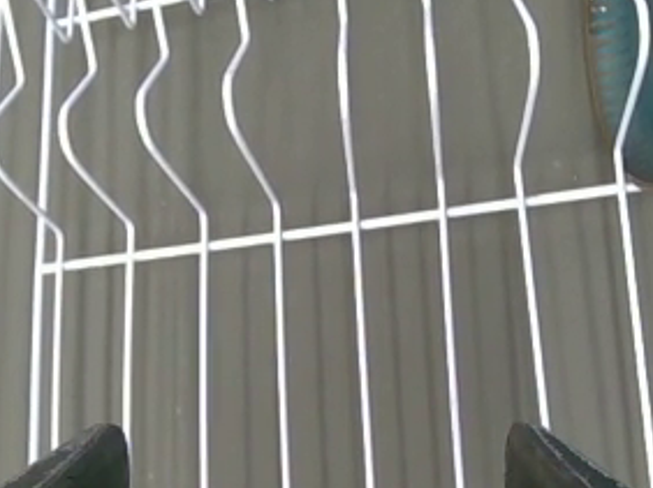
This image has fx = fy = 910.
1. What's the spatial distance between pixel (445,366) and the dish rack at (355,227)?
About 2.5 inches
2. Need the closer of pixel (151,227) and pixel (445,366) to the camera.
Pixel (445,366)
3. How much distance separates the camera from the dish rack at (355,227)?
About 13.7 inches
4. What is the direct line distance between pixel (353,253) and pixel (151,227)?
About 3.5 inches
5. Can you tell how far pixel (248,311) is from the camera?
About 13.9 inches
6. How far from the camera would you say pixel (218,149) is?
About 14.9 inches
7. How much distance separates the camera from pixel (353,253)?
About 13.6 inches
